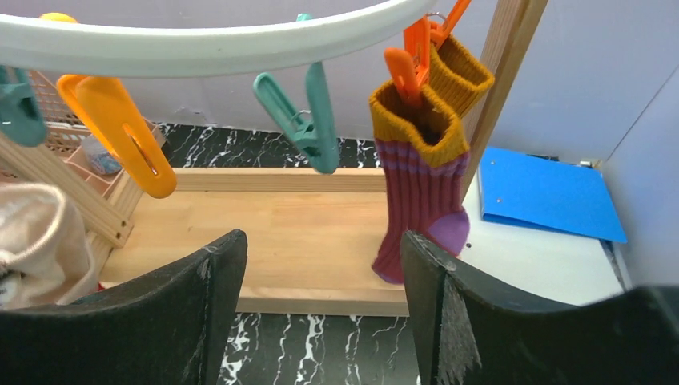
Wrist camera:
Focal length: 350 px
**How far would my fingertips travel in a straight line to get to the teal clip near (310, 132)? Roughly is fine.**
5 cm

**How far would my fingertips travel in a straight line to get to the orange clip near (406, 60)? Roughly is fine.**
10 cm

